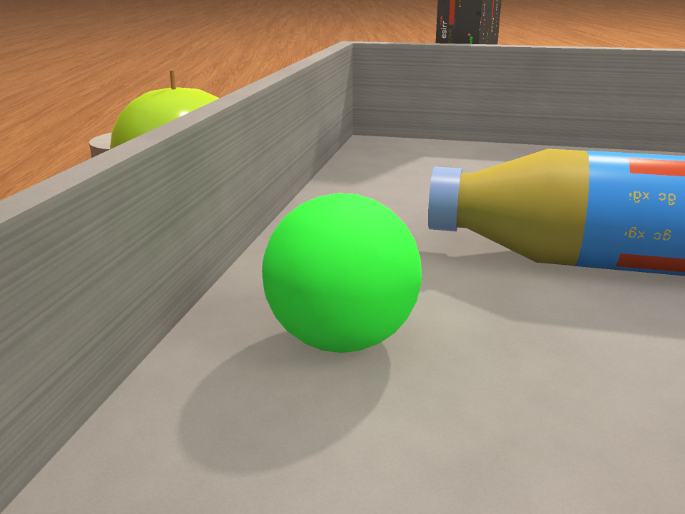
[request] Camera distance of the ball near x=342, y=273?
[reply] Maybe 211 mm.
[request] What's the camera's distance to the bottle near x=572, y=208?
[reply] Somewhere near 281 mm.
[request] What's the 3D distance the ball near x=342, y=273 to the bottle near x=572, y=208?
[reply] My estimate is 122 mm.
